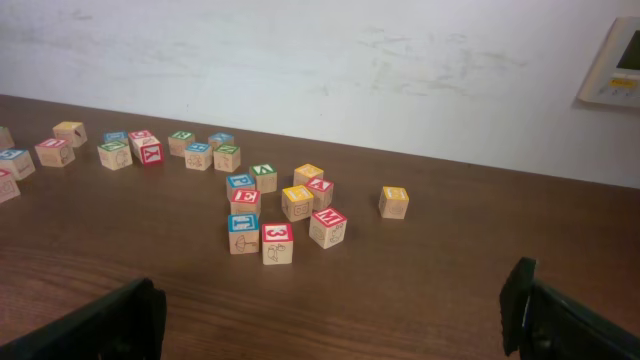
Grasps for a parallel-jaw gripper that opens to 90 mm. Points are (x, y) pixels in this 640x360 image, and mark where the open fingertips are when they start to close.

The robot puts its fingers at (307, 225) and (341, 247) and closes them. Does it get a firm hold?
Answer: Yes

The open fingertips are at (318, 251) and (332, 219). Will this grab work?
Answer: Yes

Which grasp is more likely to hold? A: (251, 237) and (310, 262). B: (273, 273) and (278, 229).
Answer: B

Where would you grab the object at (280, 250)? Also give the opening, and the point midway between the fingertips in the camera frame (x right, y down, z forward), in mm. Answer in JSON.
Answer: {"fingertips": [[256, 268], [297, 236]], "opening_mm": 65, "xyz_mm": [-41, 77, 343]}

